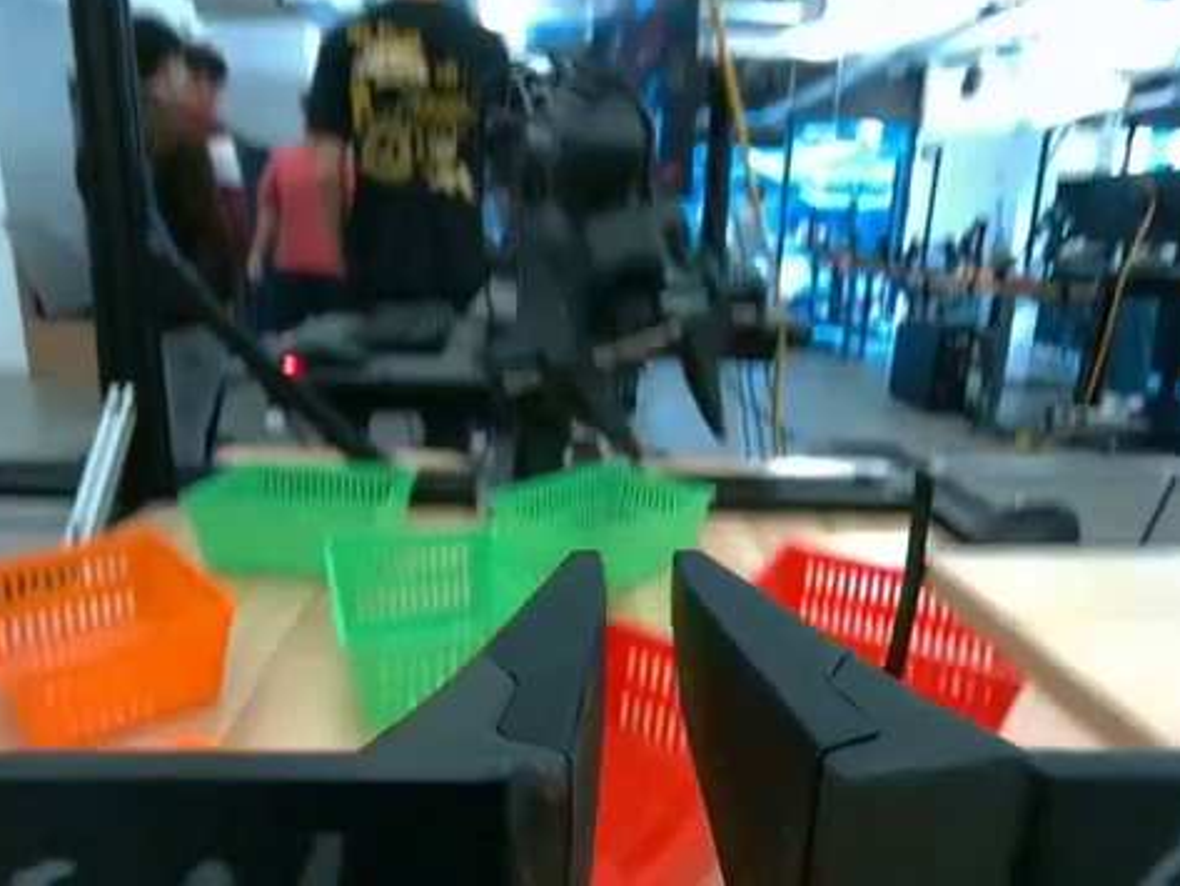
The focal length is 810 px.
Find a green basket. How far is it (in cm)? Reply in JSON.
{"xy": [268, 510], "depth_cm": 58.8}
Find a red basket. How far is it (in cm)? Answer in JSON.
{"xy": [839, 590], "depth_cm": 52.6}
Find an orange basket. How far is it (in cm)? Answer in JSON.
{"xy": [96, 622], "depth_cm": 51.2}
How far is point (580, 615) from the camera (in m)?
0.083
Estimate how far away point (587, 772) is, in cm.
6.7
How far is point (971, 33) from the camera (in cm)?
405.6
